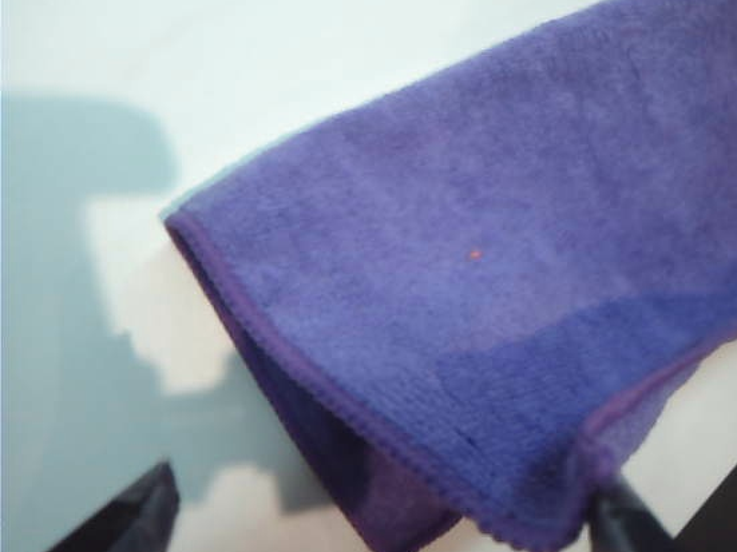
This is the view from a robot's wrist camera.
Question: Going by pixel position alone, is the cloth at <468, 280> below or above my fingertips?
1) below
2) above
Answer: 2) above

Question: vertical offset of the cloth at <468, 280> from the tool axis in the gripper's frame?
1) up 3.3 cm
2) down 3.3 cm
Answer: 2) down 3.3 cm

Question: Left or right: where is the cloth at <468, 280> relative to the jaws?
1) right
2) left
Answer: 1) right

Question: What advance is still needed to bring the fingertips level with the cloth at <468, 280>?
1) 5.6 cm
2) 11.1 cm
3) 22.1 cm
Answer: 2) 11.1 cm

